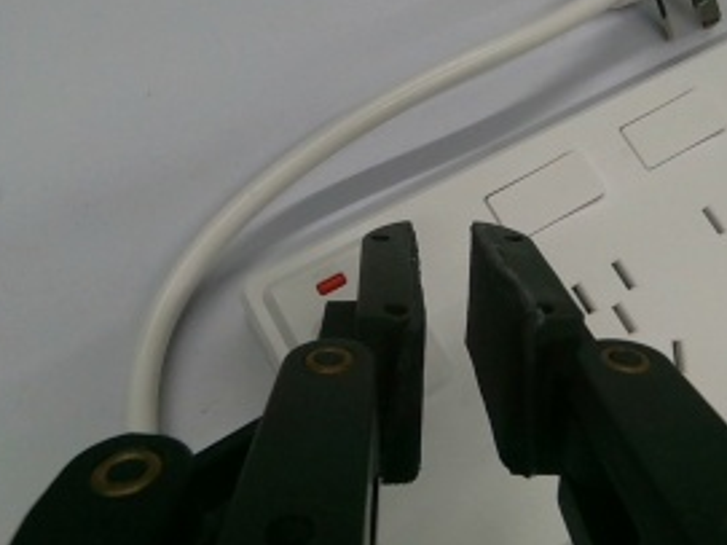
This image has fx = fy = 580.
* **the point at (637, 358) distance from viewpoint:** 73 millimetres
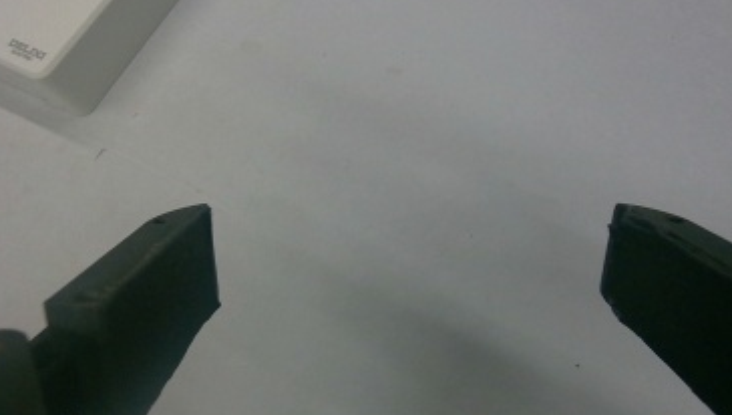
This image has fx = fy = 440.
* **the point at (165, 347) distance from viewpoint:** 78 millimetres
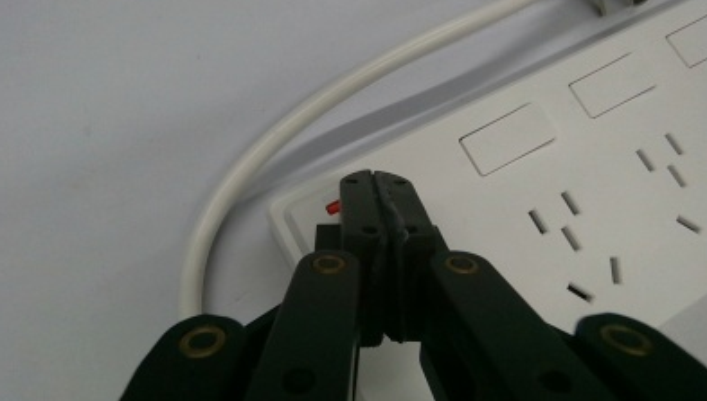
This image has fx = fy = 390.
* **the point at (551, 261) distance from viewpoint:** 114 millimetres
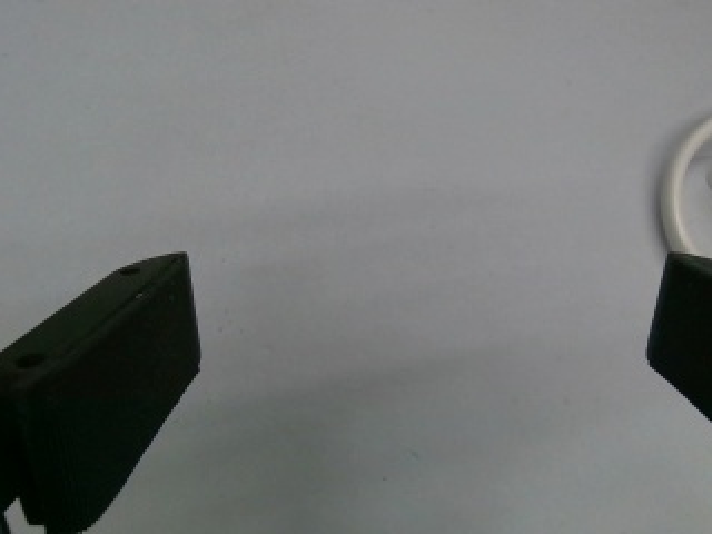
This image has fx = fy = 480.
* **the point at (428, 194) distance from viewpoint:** 174 millimetres
